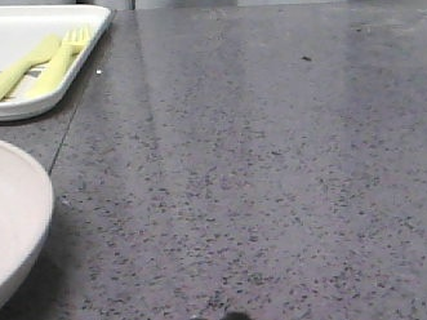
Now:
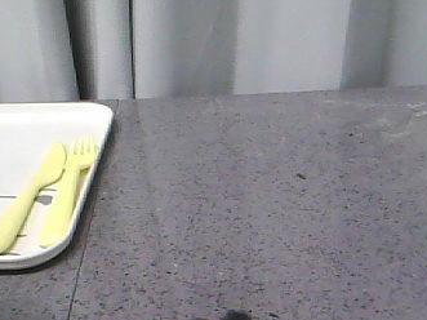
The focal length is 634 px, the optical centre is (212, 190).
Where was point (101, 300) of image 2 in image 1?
[92, 144]
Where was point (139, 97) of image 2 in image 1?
[139, 8]
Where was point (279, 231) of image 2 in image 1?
[283, 95]
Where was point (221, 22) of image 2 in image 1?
out of view
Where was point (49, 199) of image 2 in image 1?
[40, 73]
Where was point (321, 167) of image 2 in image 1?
[328, 52]
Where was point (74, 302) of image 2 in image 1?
[63, 145]
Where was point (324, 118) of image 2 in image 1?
[331, 19]
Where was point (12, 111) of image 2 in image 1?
[6, 13]
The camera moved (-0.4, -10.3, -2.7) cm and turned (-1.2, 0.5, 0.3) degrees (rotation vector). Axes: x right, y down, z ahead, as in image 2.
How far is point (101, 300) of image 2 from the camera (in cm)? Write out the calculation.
Same point in image 1: (92, 144)
Lens distortion: small
Corrected for the turn = (92, 144) rotated by (1.2, -0.5, -0.3) degrees = (86, 131)
Disparity in y = 131 − 300 = -169 px
Pixels from centre = 131 − 190 = -59 px
Depth = (focal length × move down − pixels from centre × move ahead) / disparity = (634 × (-10.3) − (-59) × (-2.7)) / (-169) = (-6530.2 − 159.3) / (-169) = -6689.5 / (-169) = 39.6 cm
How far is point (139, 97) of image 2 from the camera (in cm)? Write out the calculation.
Same point in image 1: (139, 8)
Lens distortion: small
Corrected for the turn = (139, 8) rotated by (1.2, -0.5, -0.3) degrees = (132, -6)
Disparity in y = -6 − 97 = -103 px
Pixels from centre = -6 − 190 = -196 px
Depth = (focal length × move down − pixels from centre × move ahead) / disparity = (634 × (-10.3) − (-196) × (-2.7)) / (-103) = (-6530.2 − 529.2) / (-103) = -7059.4 / (-103) = 68.5 cm
